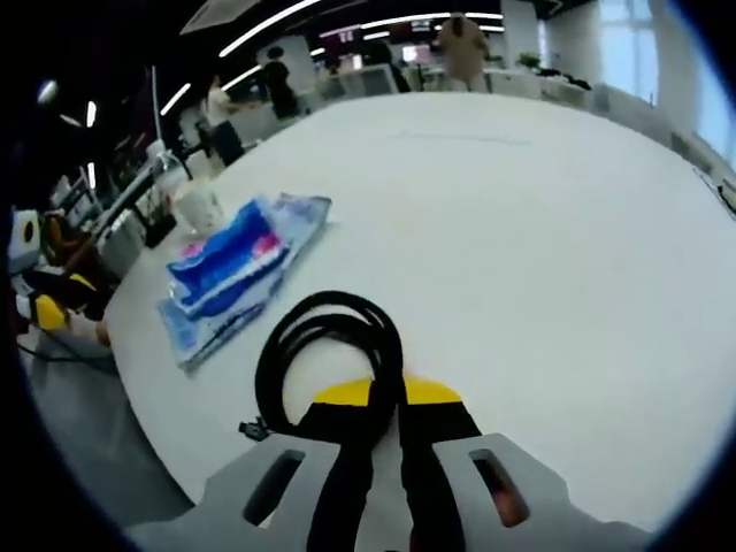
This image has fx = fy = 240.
is the spot at pixel (247, 329) further away than 40 centimetres from cam
Answer yes or no.
no
Depth to the spot at pixel (370, 350), please. Roughly is fine.
14 centimetres
what's the real distance the spot at pixel (357, 213) to the spot at pixel (250, 160)
Roughly is fine.
49 centimetres
Determine the distance from the spot at pixel (461, 308) to the spot at pixel (492, 430). Roughly is fine.
8 centimetres
Work out whether the spot at pixel (357, 213) or the spot at pixel (461, 308) is the more distant one.
the spot at pixel (357, 213)
